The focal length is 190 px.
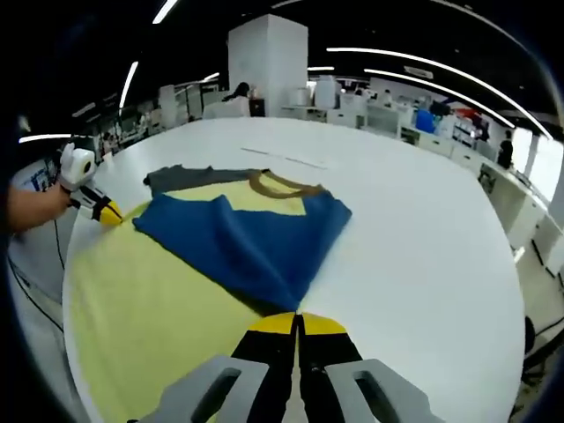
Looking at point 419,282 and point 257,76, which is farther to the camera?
point 257,76

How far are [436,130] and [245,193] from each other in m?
2.330

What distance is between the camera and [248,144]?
1.785 feet

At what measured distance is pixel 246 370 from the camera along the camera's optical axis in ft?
0.167

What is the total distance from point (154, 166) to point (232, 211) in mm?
449

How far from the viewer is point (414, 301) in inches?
5.54

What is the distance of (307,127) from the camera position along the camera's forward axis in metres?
0.777

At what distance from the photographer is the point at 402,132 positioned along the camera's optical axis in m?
1.614

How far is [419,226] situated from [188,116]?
6.058 m

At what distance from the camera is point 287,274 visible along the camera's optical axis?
0.166 m

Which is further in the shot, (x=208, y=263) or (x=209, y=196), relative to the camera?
(x=209, y=196)

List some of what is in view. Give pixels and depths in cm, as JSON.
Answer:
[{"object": "garment", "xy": [141, 300], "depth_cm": 13.4}, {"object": "table", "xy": [423, 264], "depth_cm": 17.4}, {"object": "blue sleeve", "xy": [252, 238], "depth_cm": 20.0}]

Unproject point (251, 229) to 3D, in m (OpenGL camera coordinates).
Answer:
(-0.046, -0.005, -0.215)

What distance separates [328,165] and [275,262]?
0.290 metres

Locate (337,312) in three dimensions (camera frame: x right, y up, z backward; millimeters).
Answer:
(38, -73, -141)

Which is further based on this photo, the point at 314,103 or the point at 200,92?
the point at 200,92

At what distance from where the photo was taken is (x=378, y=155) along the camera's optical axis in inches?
18.92

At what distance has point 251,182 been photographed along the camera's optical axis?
318 millimetres
